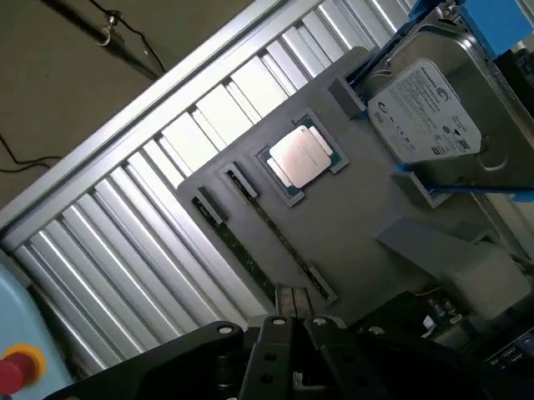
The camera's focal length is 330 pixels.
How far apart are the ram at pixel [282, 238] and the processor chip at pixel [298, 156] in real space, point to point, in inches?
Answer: 3 inches
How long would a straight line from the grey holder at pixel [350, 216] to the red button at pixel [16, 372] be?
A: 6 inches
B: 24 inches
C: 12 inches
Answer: C
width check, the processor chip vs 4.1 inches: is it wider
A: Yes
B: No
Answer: B
